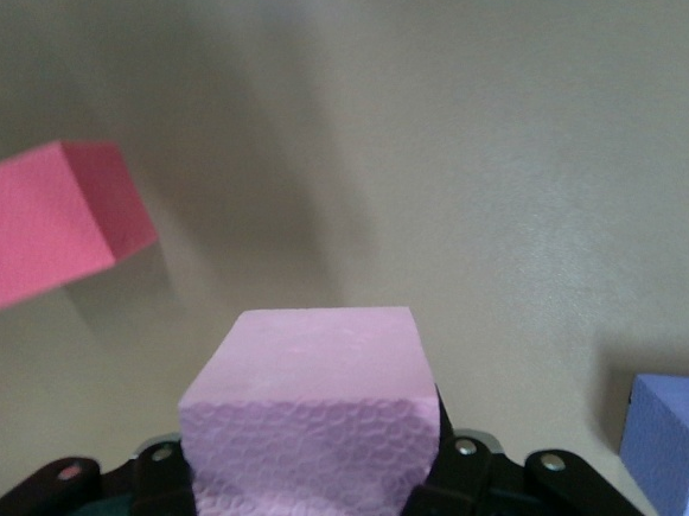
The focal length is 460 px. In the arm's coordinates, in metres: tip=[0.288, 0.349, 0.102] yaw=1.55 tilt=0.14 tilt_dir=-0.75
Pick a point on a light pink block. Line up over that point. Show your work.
Light pink block: at (310, 415)
Going straight down, the gripper lands at: (353, 295)
Error right in the picture ≈ 0.004 m
Error up in the picture ≈ 0.028 m (measured in the arm's xy plane; from this camera angle, the point appears below the landing spot)
Picture right, in the arm's axes = (cos(yaw), sin(yaw)) = (cos(1.55), sin(1.55)) = (0.021, 1.000)
Picture up, in the arm's axes = (-sin(yaw), cos(yaw)) = (-1.000, 0.021)
Move = error right * picture right + error up * picture up = 0.004 * (0.021, 1.000) + 0.028 * (-1.000, 0.021) = (-0.028, 0.005) m
Target = tip + move = (0.288, 0.349) + (-0.028, 0.005) = (0.260, 0.354) m
Length of the move = sqrt((-0.028)^2 + 0.005^2) = 0.028 m
Lined up already (within 0.02 m)? 0.028 >= 0.02, so no
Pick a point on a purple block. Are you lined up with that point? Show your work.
Purple block: at (676, 451)
Going straight down, the gripper lands at: (353, 295)
Error right in the picture ≈ 0.164 m
Error up in the picture ≈ -0.062 m
Picture right, in the arm's axes = (cos(yaw), sin(yaw)) = (cos(1.55), sin(1.55)) = (0.021, 1.000)
Picture up, in the arm's axes = (-sin(yaw), cos(yaw)) = (-1.000, 0.021)
Move = error right * picture right + error up * picture up = 0.164 * (0.021, 1.000) + (-0.062) * (-1.000, 0.021) = (0.065, 0.163) m
Target = tip + move = (0.288, 0.349) + (0.065, 0.163) = (0.353, 0.512) m
Length of the move = sqrt(0.065^2 + 0.163^2) = 0.175 m
Lined up (within 0.02 m)? 0.175 >= 0.02, so no
